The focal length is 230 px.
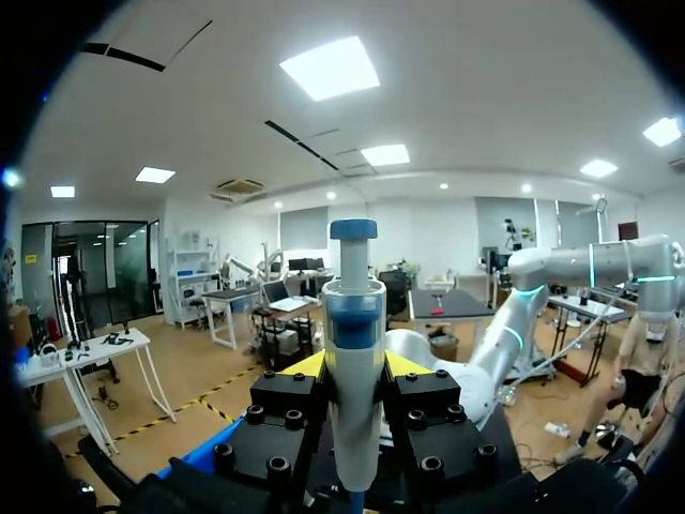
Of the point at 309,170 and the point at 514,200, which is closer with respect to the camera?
the point at 309,170

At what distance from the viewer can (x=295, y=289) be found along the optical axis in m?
5.591

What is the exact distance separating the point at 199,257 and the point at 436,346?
15.533 ft

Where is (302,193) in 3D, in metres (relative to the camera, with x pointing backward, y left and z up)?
(-4.379, 1.025, 1.509)

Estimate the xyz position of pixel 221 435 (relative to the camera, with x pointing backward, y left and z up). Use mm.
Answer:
(-219, 190, -242)

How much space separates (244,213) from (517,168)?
6107 millimetres

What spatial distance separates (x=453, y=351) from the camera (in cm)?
210.7

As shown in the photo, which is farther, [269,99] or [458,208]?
[458,208]

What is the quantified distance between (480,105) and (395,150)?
1343mm

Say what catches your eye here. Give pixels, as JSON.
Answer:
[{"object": "blue-and-white pipette", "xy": [354, 353]}]

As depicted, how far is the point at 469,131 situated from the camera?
79.48 inches

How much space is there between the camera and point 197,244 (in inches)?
157.96

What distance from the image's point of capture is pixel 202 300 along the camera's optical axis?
359.9cm

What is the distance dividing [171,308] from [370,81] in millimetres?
4949

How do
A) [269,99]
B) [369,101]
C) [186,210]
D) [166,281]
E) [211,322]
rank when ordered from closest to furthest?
[269,99], [369,101], [211,322], [166,281], [186,210]

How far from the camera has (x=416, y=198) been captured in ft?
16.573

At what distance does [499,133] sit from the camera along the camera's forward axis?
1903 mm

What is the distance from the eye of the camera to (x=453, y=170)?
3.258 meters
